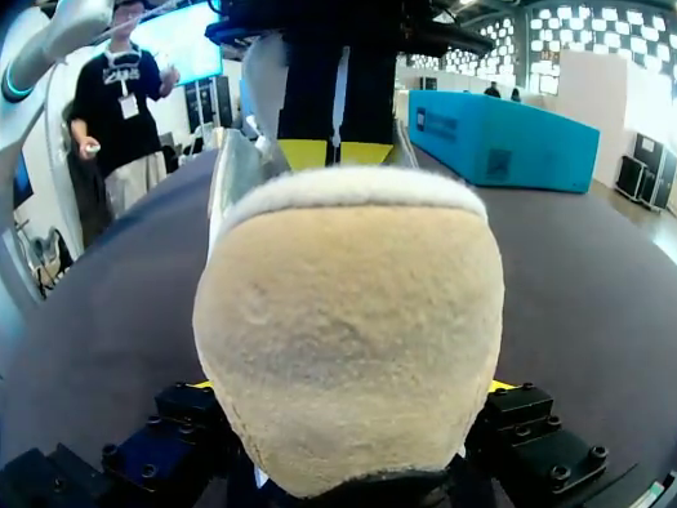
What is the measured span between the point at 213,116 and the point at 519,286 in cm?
504.9

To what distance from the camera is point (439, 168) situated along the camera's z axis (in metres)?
0.440

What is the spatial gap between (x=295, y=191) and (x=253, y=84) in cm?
10.6

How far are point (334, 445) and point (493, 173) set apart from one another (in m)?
0.417

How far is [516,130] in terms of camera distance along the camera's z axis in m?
0.310

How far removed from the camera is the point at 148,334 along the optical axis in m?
0.165

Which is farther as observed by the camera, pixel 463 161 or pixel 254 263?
pixel 463 161

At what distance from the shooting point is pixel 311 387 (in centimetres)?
4.6

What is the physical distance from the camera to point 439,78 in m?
4.518

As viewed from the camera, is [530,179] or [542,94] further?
[542,94]

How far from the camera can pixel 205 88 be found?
359.4 cm

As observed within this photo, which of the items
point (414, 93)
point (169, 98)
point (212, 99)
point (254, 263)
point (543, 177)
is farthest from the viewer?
point (212, 99)

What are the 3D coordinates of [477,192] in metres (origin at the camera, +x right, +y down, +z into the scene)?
(0.195, -0.090, 0.342)

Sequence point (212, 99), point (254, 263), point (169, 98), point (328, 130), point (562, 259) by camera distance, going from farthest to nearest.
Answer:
point (212, 99), point (169, 98), point (562, 259), point (328, 130), point (254, 263)

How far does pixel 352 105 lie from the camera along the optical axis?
96 millimetres

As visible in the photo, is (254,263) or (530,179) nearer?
(254,263)

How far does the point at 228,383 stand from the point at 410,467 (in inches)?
1.74

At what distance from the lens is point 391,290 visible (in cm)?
4.5

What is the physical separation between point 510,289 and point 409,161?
140mm

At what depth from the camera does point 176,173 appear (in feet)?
2.011

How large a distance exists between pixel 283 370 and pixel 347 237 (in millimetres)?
27

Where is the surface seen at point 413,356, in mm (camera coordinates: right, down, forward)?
(13, 19, 45)

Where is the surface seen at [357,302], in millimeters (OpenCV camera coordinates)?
(3, 8, 45)
